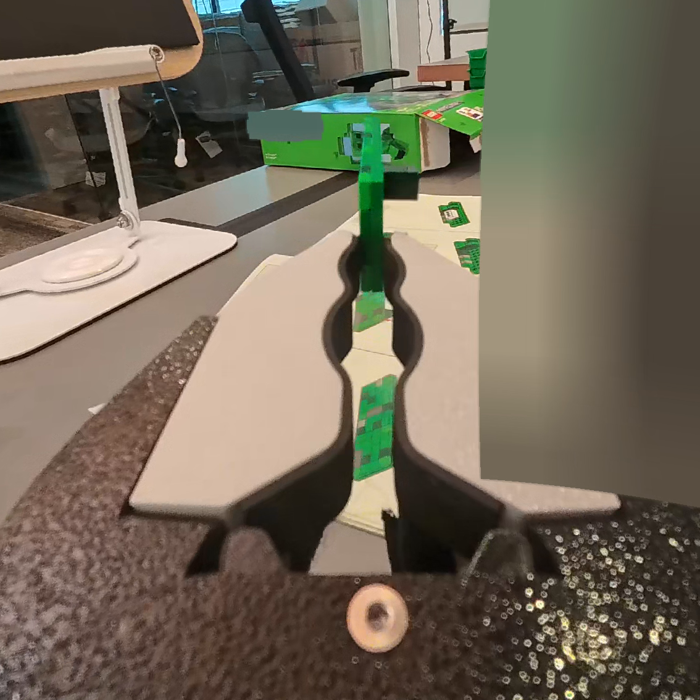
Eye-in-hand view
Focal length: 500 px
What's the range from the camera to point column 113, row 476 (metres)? 0.072 m
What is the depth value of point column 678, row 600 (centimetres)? 5.8 cm
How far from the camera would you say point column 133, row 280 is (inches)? 16.0 in
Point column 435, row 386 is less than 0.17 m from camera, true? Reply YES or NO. YES
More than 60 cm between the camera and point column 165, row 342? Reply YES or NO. NO
